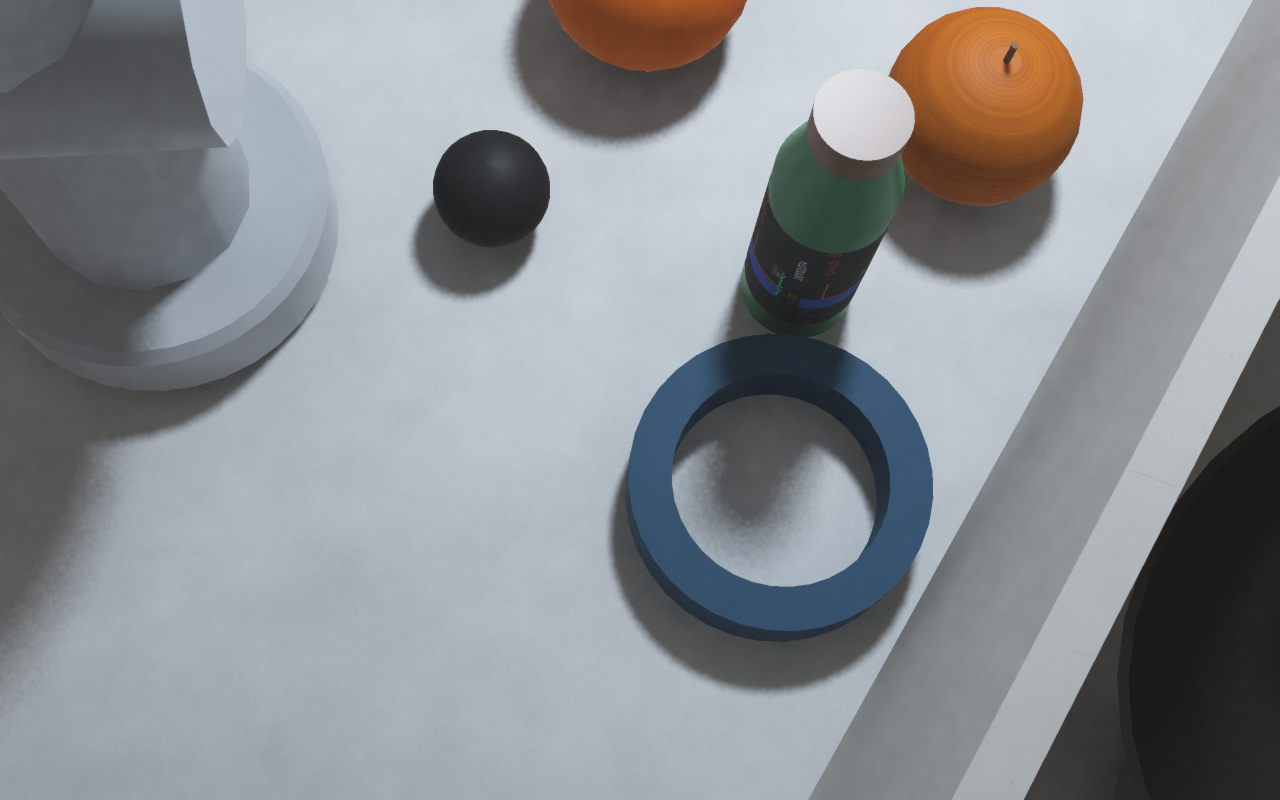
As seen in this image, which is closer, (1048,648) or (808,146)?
(1048,648)

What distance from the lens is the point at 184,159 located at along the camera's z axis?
46.1 centimetres

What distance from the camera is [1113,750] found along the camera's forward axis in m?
0.52

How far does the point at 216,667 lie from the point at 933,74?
32.3 centimetres

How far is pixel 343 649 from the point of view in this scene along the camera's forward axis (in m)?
0.52

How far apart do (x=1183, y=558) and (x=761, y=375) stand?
0.16 meters

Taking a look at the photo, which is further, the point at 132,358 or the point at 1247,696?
the point at 132,358

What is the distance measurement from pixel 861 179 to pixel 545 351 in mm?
155

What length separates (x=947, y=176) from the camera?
1.776 feet

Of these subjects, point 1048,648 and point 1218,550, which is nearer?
point 1048,648

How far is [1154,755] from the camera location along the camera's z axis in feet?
1.39

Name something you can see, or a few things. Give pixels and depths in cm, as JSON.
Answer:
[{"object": "ball", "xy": [491, 188], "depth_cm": 52.9}]

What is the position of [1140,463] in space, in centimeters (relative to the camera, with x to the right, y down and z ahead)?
(10.7, 1.4, 32.2)

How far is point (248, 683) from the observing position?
0.51m

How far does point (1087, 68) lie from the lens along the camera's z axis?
0.60 metres

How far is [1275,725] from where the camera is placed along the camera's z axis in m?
0.45

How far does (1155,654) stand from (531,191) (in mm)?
260

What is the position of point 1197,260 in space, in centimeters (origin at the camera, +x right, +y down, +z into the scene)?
(14.2, -3.6, 38.5)
